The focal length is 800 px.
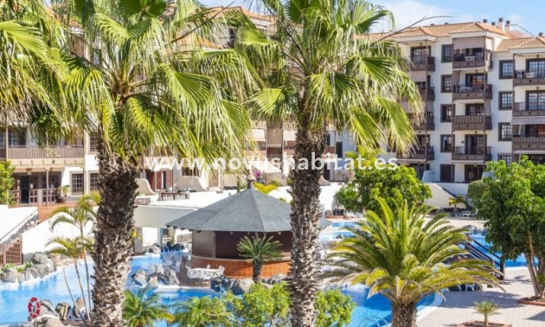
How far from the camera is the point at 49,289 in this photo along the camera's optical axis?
1262 inches

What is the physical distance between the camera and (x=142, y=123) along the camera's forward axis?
10.1 m

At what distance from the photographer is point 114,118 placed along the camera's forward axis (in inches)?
412

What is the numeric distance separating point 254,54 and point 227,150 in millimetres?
3957

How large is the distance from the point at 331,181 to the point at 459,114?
13.7 metres

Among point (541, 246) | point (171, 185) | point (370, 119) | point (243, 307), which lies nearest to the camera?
point (370, 119)

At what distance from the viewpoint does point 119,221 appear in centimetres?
1117

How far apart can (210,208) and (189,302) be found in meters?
16.6

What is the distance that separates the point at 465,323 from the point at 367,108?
11.8 meters

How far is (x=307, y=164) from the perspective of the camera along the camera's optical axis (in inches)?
594

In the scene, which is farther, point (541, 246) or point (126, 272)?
point (541, 246)

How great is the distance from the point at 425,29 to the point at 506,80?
9.30m

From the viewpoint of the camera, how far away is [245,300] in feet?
62.2

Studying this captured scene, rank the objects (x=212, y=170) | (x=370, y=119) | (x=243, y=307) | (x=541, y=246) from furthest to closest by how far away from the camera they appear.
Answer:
(x=541, y=246) > (x=243, y=307) > (x=370, y=119) > (x=212, y=170)

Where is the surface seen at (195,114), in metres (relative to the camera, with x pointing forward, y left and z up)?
(10.08, 0.98, 0.62)

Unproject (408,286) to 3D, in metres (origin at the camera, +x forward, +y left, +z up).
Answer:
(17.34, -2.97, -2.69)

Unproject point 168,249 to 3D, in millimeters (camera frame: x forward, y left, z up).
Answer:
(38875, 5093, -4205)

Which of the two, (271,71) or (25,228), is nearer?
(271,71)

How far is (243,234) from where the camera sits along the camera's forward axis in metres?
34.5

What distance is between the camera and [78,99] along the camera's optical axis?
9703 millimetres

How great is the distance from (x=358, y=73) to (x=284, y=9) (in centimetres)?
192

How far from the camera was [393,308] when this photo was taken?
17.9 m

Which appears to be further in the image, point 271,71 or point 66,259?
point 66,259
